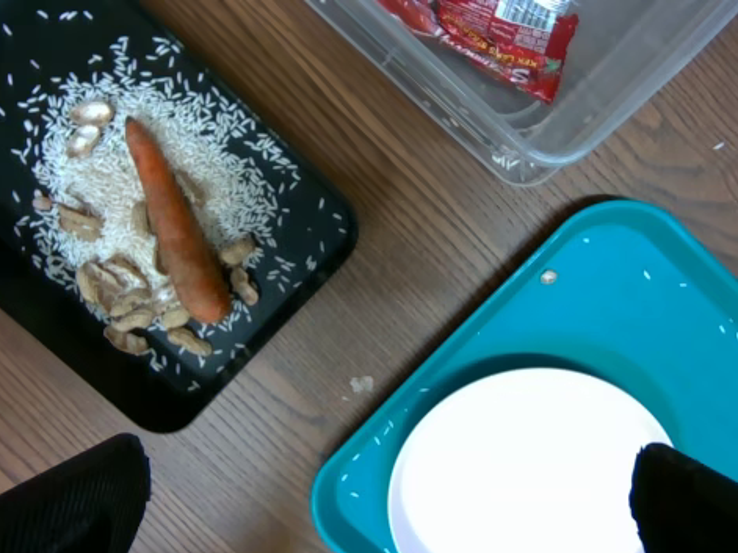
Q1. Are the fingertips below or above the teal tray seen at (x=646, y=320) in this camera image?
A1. below

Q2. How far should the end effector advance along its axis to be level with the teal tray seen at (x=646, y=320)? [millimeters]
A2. about 205 millimeters

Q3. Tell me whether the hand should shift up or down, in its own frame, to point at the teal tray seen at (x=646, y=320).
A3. down

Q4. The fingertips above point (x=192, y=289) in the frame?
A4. no

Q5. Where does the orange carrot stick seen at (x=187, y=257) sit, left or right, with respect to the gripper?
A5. left

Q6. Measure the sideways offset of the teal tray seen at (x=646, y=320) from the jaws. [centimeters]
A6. 15.9 centimeters to the right

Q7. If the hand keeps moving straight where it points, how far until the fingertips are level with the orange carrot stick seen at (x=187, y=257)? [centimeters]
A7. about 20.4 centimeters

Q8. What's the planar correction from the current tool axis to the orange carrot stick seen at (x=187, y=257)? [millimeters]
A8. 121 millimeters to the left; 45 millimeters down

